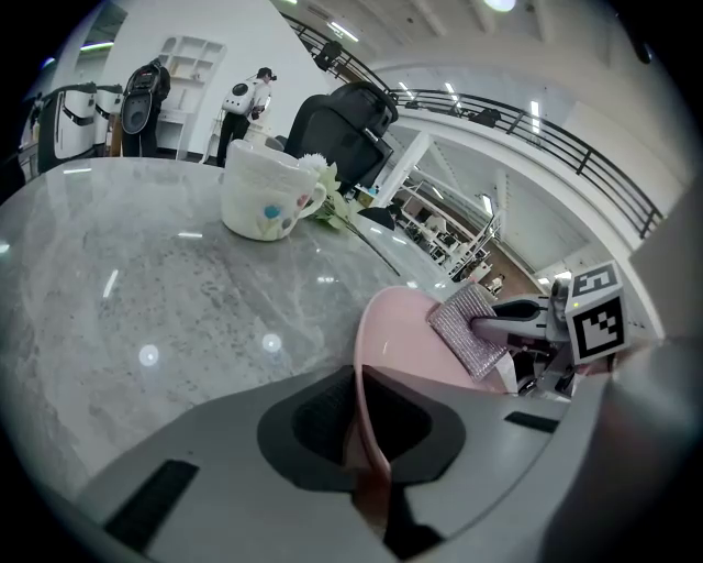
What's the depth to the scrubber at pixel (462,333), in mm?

196 millimeters

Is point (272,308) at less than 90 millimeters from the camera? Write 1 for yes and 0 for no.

0

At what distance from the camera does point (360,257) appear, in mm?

277 millimeters

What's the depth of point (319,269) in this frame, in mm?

190 millimeters

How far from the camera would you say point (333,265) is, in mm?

214 millimeters

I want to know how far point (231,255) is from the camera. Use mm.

132 millimeters

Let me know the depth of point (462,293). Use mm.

212 millimeters

